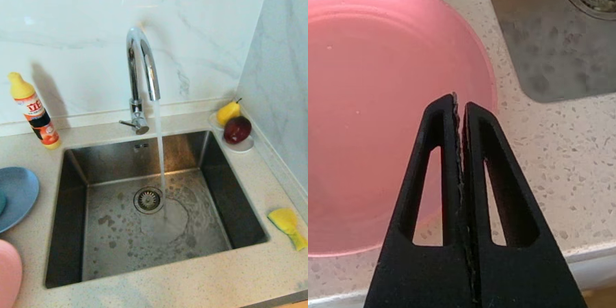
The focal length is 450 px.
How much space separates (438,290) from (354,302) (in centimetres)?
19.9

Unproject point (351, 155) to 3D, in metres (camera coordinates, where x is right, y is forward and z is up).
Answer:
(-0.072, 0.283, -0.001)

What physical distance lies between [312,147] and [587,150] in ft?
0.597

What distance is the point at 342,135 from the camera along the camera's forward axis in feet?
0.944

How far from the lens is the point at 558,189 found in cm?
29.5

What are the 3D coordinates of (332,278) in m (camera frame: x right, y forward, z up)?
(-0.076, 0.254, -0.072)

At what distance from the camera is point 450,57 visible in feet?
1.018

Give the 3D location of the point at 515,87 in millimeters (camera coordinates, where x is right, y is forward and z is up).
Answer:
(37, 324, 48)

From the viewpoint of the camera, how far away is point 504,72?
327mm

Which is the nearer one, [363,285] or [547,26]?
[363,285]

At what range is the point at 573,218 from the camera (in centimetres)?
28.8

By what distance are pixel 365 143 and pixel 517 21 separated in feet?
1.365

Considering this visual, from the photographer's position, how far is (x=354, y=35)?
0.315 meters

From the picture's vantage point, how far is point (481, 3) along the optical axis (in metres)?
0.354

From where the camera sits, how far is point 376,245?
9.62 inches

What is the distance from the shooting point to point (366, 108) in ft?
0.974

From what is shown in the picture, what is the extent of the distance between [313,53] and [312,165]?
0.086m

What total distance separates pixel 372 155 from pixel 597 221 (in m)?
0.147

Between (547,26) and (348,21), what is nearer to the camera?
(348,21)

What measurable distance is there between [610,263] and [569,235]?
0.046 meters
